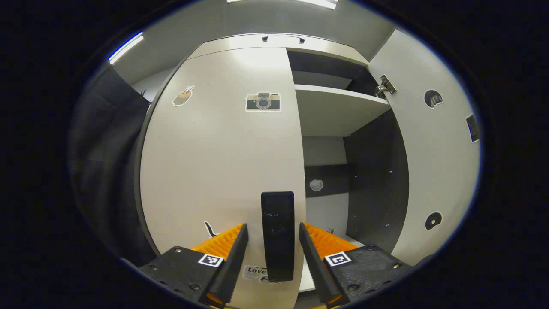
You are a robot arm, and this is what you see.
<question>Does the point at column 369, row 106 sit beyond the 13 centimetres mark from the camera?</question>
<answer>yes</answer>
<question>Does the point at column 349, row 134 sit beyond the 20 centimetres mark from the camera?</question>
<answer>yes</answer>
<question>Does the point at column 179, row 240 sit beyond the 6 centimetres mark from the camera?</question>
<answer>yes</answer>
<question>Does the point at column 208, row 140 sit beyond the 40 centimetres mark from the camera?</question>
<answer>no</answer>
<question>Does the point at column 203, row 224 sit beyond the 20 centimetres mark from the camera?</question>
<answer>no</answer>
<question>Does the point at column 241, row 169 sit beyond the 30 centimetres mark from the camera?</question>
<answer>no</answer>
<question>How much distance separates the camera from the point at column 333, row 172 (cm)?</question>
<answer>54.6 centimetres</answer>
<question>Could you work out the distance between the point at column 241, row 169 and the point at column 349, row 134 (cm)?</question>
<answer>46.1 centimetres</answer>
